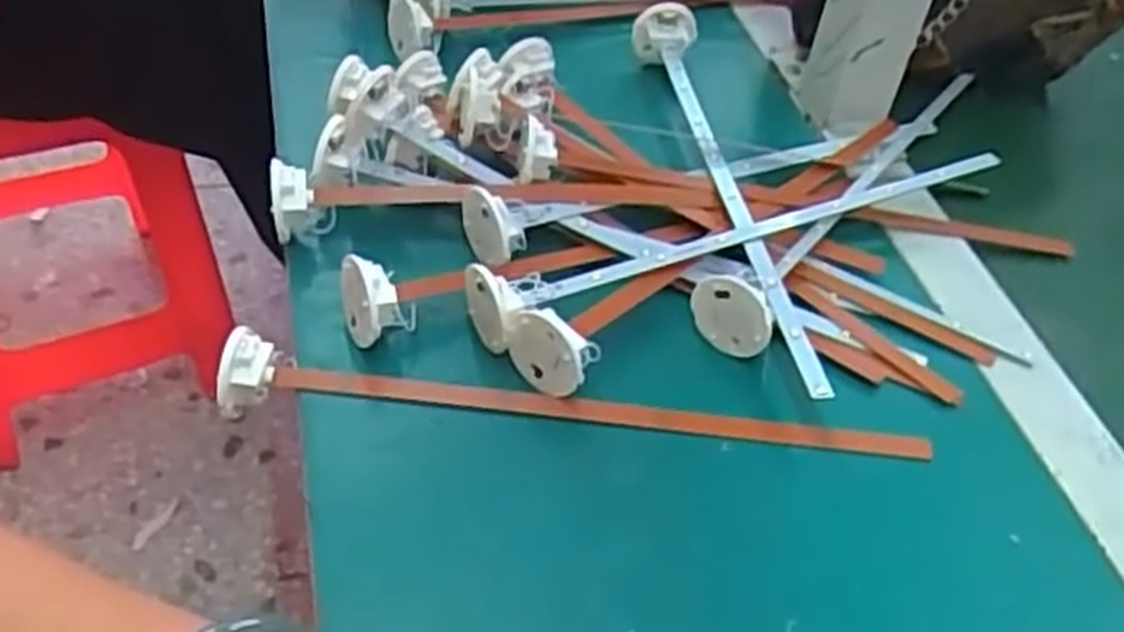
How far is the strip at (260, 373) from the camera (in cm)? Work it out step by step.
Opposite edges: (217, 400), (931, 440)
Real size ≈ 29.9 cm
Apparent size = √((931 - 217)² + (440 - 400)²) = 715 px
Focal length ≈ 1070 px
Distance = focal length · real size / apparent size = 1070 · 29.9 / 715 = 44.7 cm
